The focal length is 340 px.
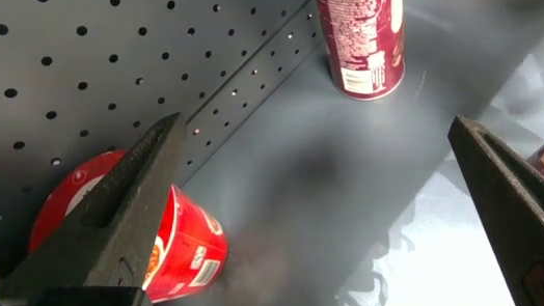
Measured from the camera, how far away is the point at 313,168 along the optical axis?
0.29 m

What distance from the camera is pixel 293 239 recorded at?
0.899 ft

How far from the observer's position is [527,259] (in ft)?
0.27

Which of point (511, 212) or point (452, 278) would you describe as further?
point (452, 278)

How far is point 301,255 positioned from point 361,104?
5.44 inches

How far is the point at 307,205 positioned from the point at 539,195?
7.92 inches

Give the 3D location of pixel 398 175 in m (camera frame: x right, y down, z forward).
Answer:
(0.100, 0.018, 0.264)

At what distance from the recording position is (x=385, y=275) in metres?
0.24

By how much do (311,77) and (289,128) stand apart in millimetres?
55

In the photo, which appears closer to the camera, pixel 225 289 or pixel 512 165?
pixel 512 165

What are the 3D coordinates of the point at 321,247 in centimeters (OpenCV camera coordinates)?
(3.9, 7.3, 26.4)

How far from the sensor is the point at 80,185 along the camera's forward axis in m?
0.22

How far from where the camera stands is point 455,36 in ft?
0.96

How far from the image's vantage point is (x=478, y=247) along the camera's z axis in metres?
0.23

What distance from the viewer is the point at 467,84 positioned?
276 mm

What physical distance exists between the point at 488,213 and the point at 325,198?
182 millimetres

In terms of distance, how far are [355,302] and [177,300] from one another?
144 mm

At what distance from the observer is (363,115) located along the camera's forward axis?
0.29m

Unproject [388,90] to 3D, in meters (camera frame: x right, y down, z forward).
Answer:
(0.101, -0.054, 0.288)

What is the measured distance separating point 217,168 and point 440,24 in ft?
0.80

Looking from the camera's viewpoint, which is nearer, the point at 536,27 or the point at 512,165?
the point at 512,165
